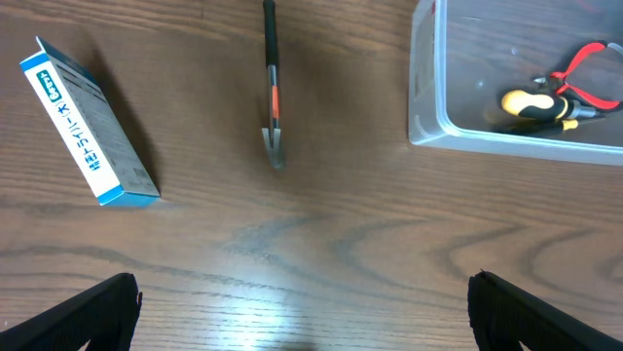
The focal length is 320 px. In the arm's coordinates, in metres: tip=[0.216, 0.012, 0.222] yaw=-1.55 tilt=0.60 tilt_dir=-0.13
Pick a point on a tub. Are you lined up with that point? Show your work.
Tub: at (426, 97)
Going straight down, the gripper lands at: (289, 240)
Offset right in the image ≈ 0.117 m
Offset up in the image ≈ 0.129 m
Image right, in the arm's axes = (cos(yaw), sin(yaw)) = (cos(-1.55), sin(-1.55)) = (0.021, -1.000)
Image up, in the arm's axes = (-sin(yaw), cos(yaw)) = (1.000, 0.021)
Move = offset right × image right + offset up × image up = 0.117 × (0.021, -1.000) + 0.129 × (1.000, 0.021) = (0.131, -0.114) m
Goal = tip + move = (0.216, 0.012) + (0.131, -0.114) = (0.347, -0.102) m
Distance to move = √(0.131² + (-0.114)²) = 0.174 m
Lined up (within 0.02 m)? 0.174 ≥ 0.02, so no
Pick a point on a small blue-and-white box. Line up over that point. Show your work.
Small blue-and-white box: at (88, 123)
Going straight down, the gripper lands at: (289, 240)
Offset right in the image ≈ -0.165 m
Offset up in the image ≈ 0.094 m
Image right, in the arm's axes = (cos(yaw), sin(yaw)) = (cos(-1.55), sin(-1.55)) = (0.021, -1.000)
Image up, in the arm's axes = (-sin(yaw), cos(yaw)) = (1.000, 0.021)
Move = offset right × image right + offset up × image up = -0.165 × (0.021, -1.000) + 0.094 × (1.000, 0.021) = (0.091, 0.167) m
Goal = tip + move = (0.216, 0.012) + (0.091, 0.167) = (0.307, 0.179) m
Distance to move = √(0.091² + 0.167²) = 0.190 m
Lined up before moving (within 0.02 m)? 0.190 ≥ 0.02, so no
